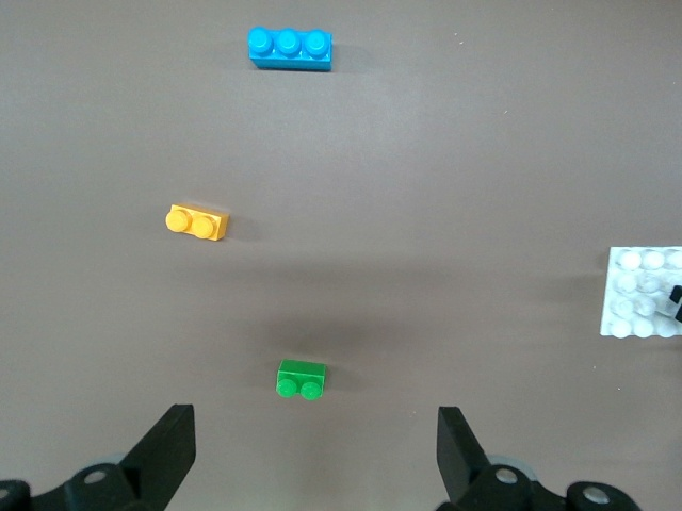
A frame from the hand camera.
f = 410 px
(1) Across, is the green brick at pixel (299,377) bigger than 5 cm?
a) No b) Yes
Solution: b
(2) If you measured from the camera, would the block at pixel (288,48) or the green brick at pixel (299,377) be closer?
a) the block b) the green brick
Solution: a
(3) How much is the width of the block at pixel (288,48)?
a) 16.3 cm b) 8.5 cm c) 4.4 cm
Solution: c
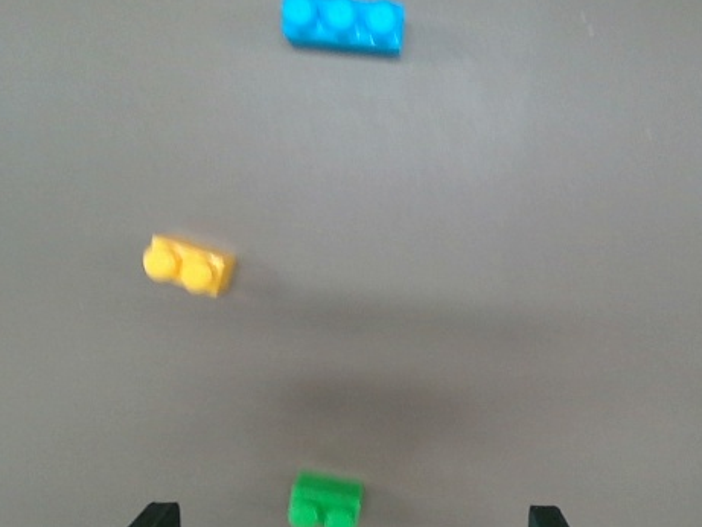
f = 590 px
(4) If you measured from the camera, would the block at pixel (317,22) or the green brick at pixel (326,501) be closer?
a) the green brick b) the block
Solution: b
